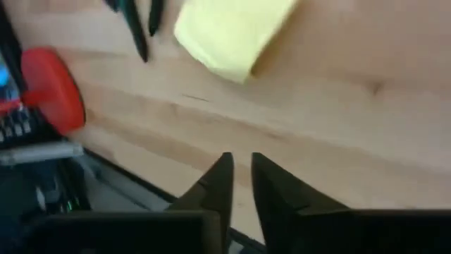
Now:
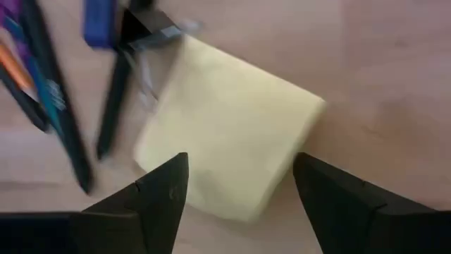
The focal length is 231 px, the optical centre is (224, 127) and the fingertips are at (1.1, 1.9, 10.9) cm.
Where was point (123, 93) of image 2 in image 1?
out of view
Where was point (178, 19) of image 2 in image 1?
out of view
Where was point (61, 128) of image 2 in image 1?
[124, 7]
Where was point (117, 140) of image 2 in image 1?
[163, 19]
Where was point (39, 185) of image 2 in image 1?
[113, 55]
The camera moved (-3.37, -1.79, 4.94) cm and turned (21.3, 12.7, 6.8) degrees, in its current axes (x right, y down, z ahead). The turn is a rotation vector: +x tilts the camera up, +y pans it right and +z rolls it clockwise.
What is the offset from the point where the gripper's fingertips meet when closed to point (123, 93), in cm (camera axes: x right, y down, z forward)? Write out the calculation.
In image 1: out of view, so can't triangulate
Depth by eye ≈ 14.5 cm
Right of the camera = (x - centre x) · depth / focal length = (123 - 224) · 14.5 / 231 = -6.3 cm
Down from the camera = (y - centre y) · depth / focal length = (93 - 127) · 14.5 / 231 = -2.1 cm
From the fingertips = (right, down, depth) - fingertips = (-6.3, -2.1, 14.5) - (1.1, 1.9, 10.9) = (-7.4, -4.0, 3.6) cm
Between the fingers? no
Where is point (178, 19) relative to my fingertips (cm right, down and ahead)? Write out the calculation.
In image 1: out of view, so can't triangulate
Depth by eye ≈ 12.6 cm
Right of the camera = (x - centre x) · depth / focal length = (178 - 224) · 12.6 / 231 = -2.5 cm
Down from the camera = (y - centre y) · depth / focal length = (19 - 127) · 12.6 / 231 = -5.9 cm
From the fingertips = (right, down, depth) - fingertips = (-2.5, -5.9, 12.6) - (1.1, 1.9, 10.9) = (-3.6, -7.8, 1.7) cm
Between the fingers? no
